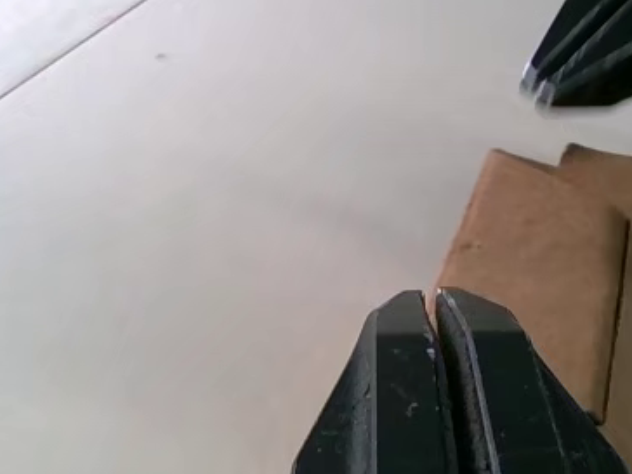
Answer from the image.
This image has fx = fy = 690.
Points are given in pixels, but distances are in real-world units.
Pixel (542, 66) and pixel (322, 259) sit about 107mm from each other.
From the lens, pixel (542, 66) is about 132mm away.
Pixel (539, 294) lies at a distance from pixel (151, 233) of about 139mm.
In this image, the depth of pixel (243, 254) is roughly 222mm.
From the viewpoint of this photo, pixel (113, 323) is 198mm away.
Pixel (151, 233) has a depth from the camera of 224mm.
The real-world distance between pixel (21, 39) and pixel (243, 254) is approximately 150mm.
